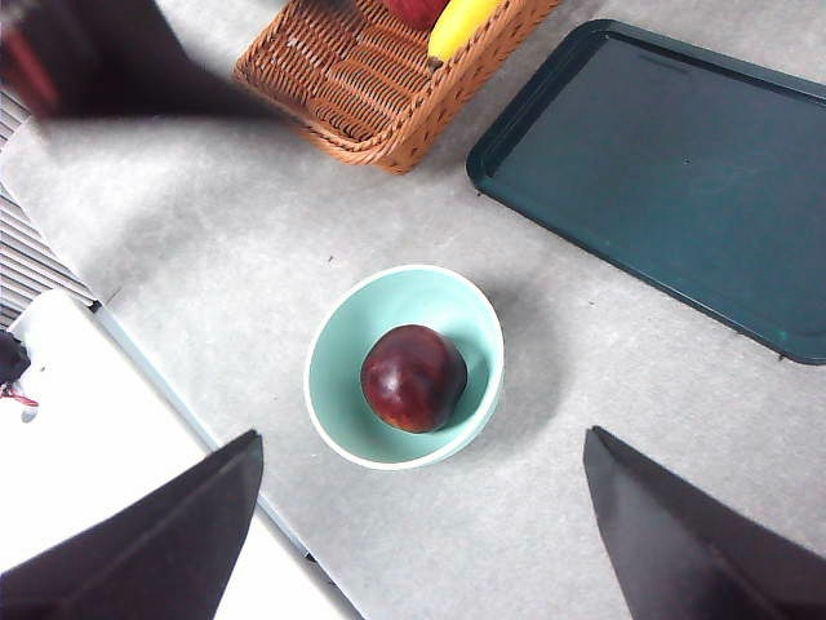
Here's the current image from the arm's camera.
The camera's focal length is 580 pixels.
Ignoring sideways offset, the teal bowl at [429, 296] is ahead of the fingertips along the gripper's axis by 0.23 m.
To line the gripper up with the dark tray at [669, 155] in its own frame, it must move 0.03 m up.
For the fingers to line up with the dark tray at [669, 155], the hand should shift 0.16 m right.
